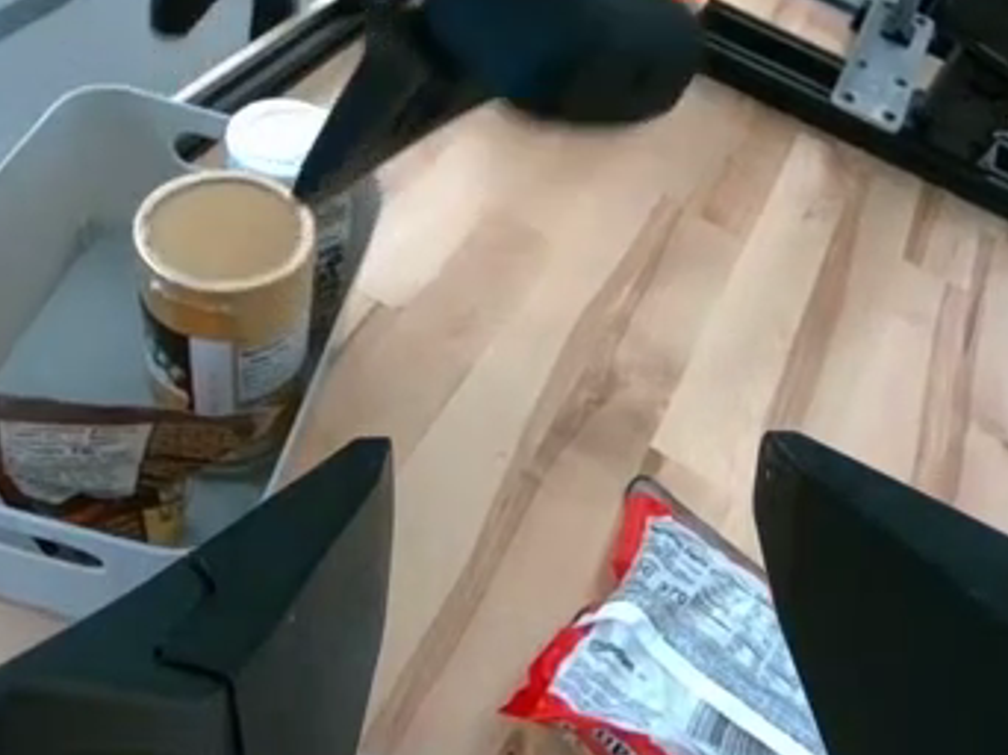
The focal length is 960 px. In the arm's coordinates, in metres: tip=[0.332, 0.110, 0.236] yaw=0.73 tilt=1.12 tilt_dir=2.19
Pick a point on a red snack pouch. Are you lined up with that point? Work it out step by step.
Red snack pouch: pixel (702, 670)
Going straight down, the gripper lands: below the image
Offset right in the image ~ 0.113 m
Offset up in the image ~ 0.076 m
Image right, in the arm's axes = (cos(yaw), sin(yaw)) = (cos(0.73), sin(0.73)) = (0.745, 0.667)
Image up, in the arm's axes = (-sin(yaw), cos(yaw)) = (-0.667, 0.745)
Move = offset right * image right + offset up * image up = 0.113 * (0.745, 0.667) + 0.076 * (-0.667, 0.745) = (0.033, 0.132) m
Target = tip + move = (0.332, 0.110) + (0.033, 0.132) = (0.365, 0.242) m
Length of the move = sqrt(0.033**2 + 0.132**2) = 0.136 m
Lined up (within 0.02 m)? 0.136 >= 0.02, so no
